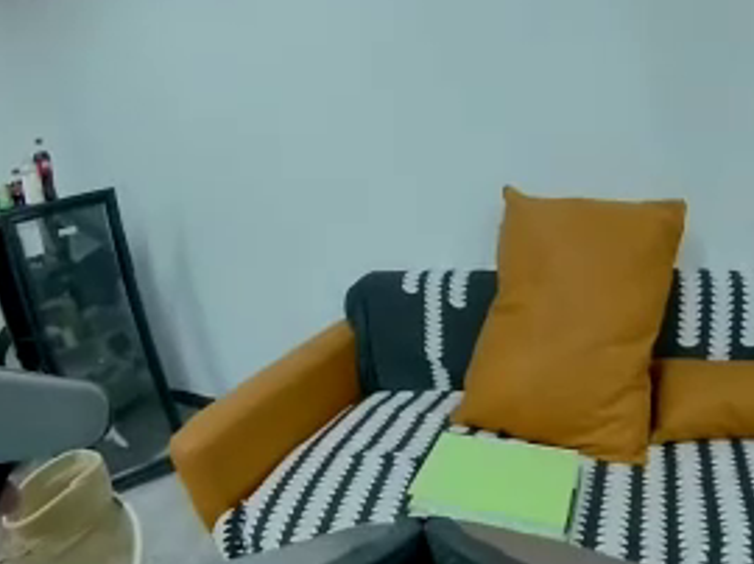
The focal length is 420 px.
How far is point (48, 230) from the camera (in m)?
1.049
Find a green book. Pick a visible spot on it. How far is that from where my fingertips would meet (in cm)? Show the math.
Where the fingertips would meet: pixel (396, 513), depth ≈ 10.7 cm
Green book: pixel (495, 478), depth ≈ 64.6 cm
Forward = object depth - fingertip depth = 64.6 - 10.7 = 53.9 cm
Right of the fingertips ≈ 12.3 cm
Down from the fingertips ≈ 21.0 cm
Distance = sqrt(forward^2 + right^2 + down^2) = sqrt(53.9^2 + 12.3^2 + 21.0^2) = 59.1 cm
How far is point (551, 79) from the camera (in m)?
0.820
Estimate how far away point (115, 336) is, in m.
1.271
